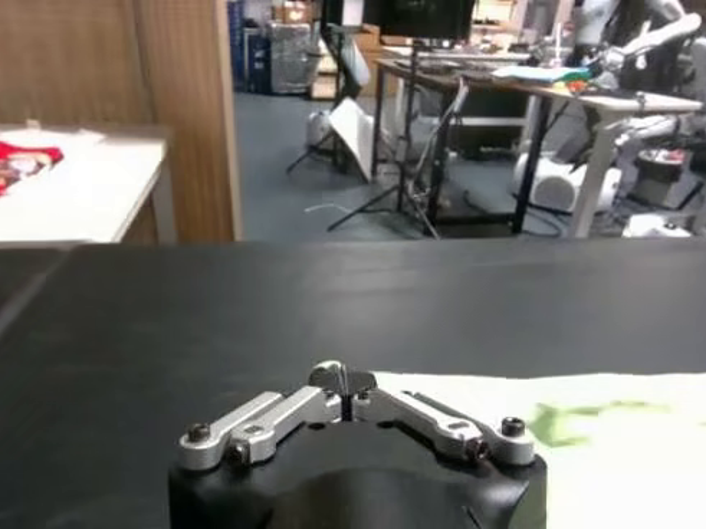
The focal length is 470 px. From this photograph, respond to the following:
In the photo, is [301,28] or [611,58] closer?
[611,58]

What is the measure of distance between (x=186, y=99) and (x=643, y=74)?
2.437 m

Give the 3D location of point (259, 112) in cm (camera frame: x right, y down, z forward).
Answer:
(-102.0, -164.2, 506.6)

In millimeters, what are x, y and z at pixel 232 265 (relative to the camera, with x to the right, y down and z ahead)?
(-120, 1, 463)

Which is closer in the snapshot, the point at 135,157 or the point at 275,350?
the point at 275,350

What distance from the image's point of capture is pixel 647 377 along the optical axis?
350 mm

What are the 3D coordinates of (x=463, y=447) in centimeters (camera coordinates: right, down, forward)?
(3.7, 6.1, 16.0)

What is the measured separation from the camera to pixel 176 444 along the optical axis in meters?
0.273

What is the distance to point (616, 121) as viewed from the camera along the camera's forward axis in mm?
1542

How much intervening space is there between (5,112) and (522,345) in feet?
4.150

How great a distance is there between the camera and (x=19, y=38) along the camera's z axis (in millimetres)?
1023

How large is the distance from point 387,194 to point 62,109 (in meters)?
1.782

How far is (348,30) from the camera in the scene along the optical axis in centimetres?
280.2

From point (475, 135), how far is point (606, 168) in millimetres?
2371

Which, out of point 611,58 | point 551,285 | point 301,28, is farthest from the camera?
point 301,28

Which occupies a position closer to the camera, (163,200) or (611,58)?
(163,200)

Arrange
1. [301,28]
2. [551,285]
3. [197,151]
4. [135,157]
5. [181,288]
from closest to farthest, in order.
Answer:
[181,288], [551,285], [135,157], [197,151], [301,28]

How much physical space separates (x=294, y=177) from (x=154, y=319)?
9.715ft

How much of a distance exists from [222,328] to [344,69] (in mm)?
3536

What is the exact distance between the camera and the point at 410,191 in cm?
246.1

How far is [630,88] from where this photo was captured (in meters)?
2.503

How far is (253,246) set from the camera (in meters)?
0.499

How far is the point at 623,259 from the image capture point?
52.6 cm
